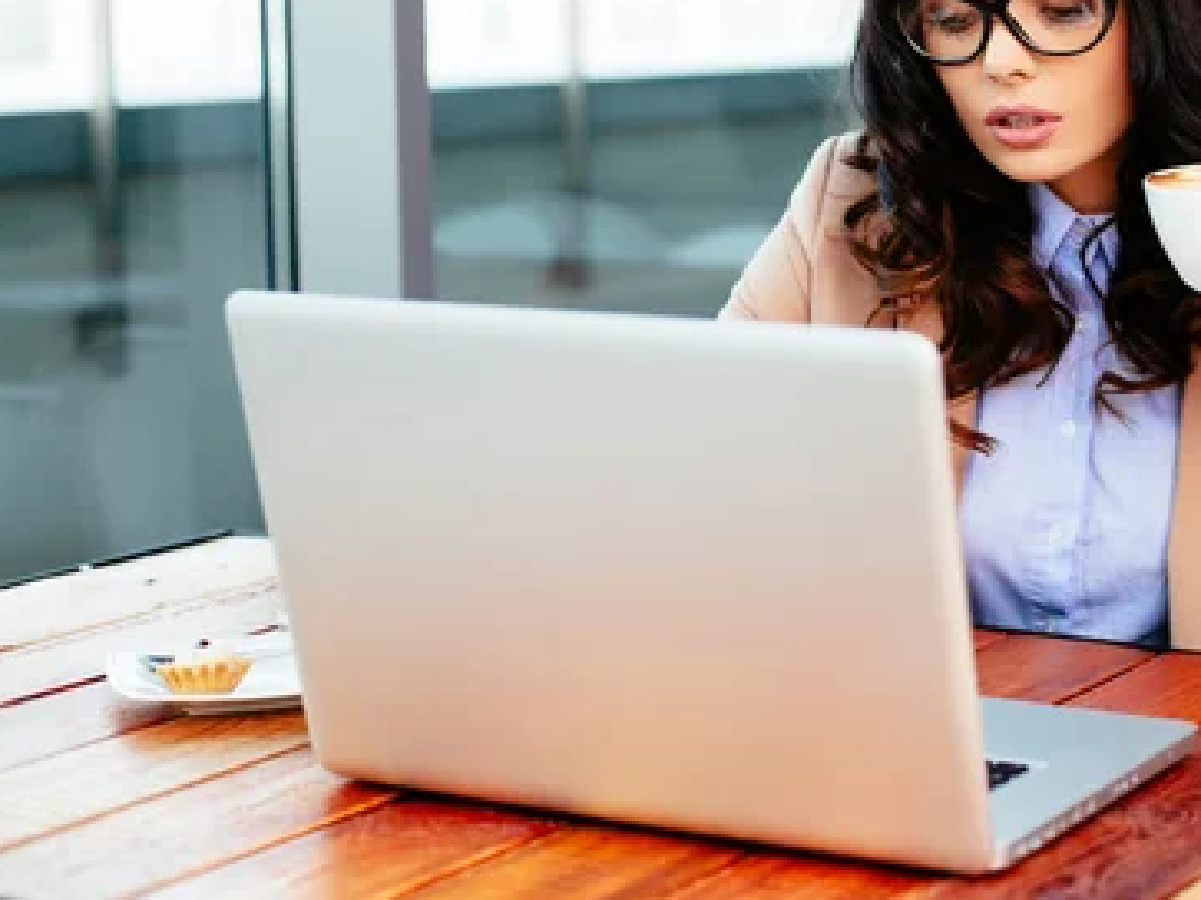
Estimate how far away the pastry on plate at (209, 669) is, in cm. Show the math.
Edge pixels: (154, 668), (250, 668)
Physical span ≈ 6.5 cm
Span in the image = 250 − 154 = 96 px
Focal length ≈ 2570 px
Depth = focal length × physical span ÷ span in the image = 2570 × 6.5 ÷ 96 = 174.0 cm
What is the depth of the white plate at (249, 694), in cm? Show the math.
Edge pixels: (110, 689), (297, 663)
Physical span ≈ 12.8 cm
Span in the image = √((297 − 110)² + (689 − 663)²) = 189 px
Depth = focal length × physical span ÷ span in the image = 2570 × 12.8 ÷ 189 = 174.1 cm
